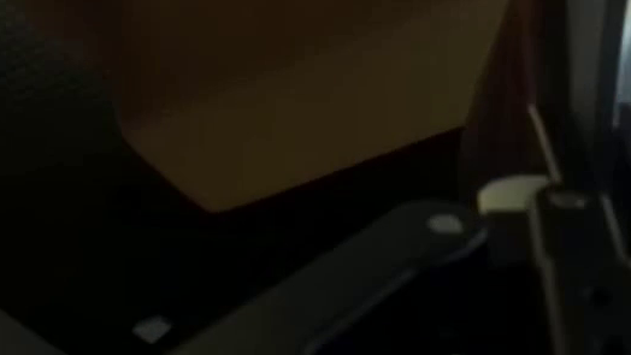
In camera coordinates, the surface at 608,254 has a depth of 4.2 in.
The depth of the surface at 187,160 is 27.6 in.
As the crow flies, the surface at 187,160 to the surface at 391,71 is 7.1 in.
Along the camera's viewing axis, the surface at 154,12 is 27.1 in out.
